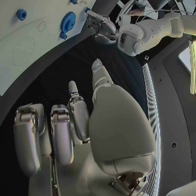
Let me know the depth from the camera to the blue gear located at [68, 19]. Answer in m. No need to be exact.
~0.18 meters
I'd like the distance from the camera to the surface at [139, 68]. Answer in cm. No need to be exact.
~220 centimeters
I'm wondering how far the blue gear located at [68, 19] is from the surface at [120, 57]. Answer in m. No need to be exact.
~1.63 meters
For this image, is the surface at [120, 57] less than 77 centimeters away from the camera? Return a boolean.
false
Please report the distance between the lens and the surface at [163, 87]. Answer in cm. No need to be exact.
~139 centimeters
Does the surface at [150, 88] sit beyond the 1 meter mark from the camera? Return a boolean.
true
